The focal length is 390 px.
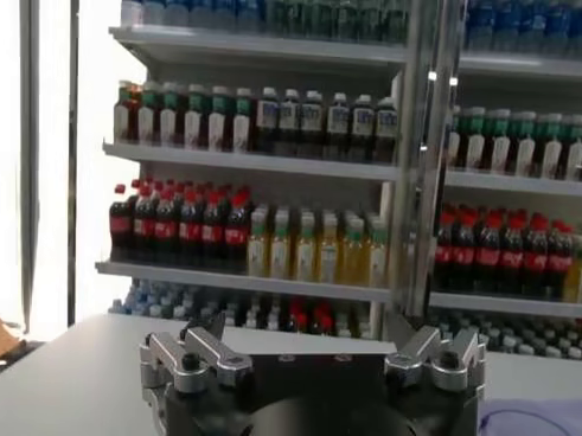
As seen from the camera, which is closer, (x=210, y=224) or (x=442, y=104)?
(x=442, y=104)

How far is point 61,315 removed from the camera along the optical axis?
6.519ft

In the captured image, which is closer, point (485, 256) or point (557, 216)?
point (485, 256)

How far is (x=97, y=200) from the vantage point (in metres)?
1.743

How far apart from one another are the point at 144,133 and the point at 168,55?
13.46 inches

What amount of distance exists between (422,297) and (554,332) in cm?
60.6

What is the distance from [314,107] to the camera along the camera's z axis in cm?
116.4

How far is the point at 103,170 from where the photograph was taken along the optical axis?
1712mm

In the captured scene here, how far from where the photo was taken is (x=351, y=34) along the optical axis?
3.941 feet

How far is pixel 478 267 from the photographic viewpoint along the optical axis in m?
1.178

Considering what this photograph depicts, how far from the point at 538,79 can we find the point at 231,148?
96.8 cm

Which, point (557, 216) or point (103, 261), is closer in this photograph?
point (103, 261)

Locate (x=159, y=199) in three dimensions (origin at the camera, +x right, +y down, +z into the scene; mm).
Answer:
(-413, -57, 1216)

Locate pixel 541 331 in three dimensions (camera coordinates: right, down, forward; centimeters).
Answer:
(84.9, 38.4, 132.9)

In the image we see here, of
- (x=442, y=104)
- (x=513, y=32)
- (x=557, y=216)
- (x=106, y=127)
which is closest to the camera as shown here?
(x=442, y=104)

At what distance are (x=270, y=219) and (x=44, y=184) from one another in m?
1.302

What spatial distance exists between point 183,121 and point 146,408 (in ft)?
3.051

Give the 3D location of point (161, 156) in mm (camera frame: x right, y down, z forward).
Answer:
(-388, -182, 1165)

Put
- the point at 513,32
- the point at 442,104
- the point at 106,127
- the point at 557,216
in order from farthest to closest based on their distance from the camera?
the point at 106,127, the point at 557,216, the point at 513,32, the point at 442,104

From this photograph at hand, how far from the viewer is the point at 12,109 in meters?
1.833

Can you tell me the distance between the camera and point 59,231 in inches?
75.05

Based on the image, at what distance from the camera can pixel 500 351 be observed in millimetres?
1190

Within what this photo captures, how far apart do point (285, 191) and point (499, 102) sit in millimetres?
843
